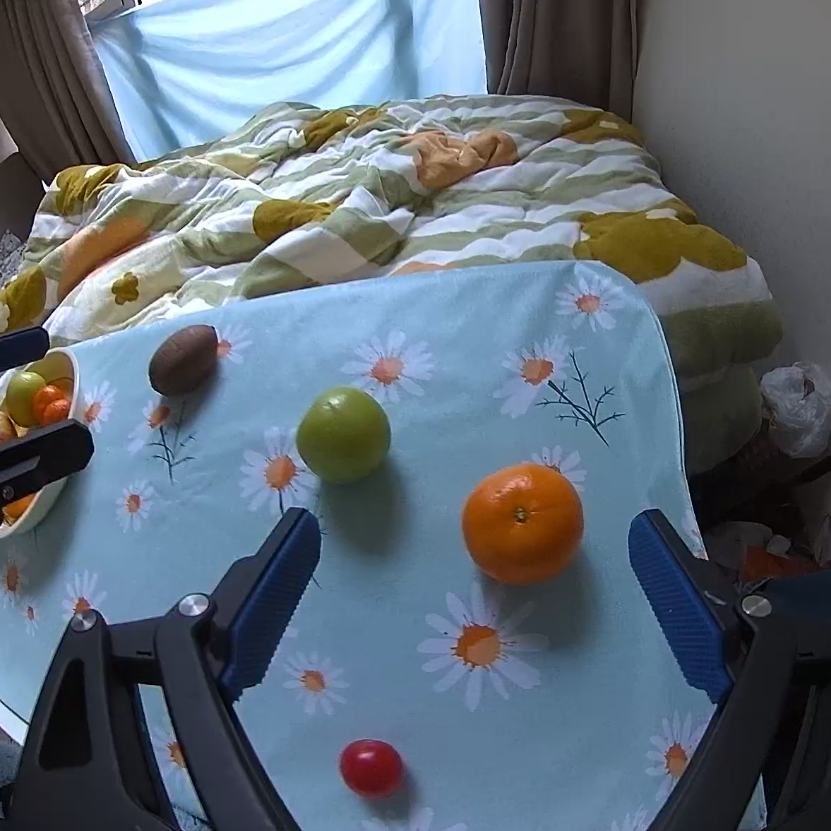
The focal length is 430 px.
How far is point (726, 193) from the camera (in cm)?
72.0
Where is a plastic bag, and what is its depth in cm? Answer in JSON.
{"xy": [798, 406], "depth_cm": 54.6}
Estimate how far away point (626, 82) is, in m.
0.97
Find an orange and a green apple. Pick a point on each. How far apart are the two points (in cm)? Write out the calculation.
Orange: pixel (523, 524), depth ≈ 18.5 cm
Green apple: pixel (343, 435), depth ≈ 21.4 cm
Gap across the image ≈ 9.5 cm
Depth gap = 21.4 - 18.5 = 2.9 cm
Distance = sqrt(gap across the image^2 + depth gap^2) = sqrt(9.5^2 + 2.9^2) = 9.9 cm
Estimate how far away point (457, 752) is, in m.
0.16
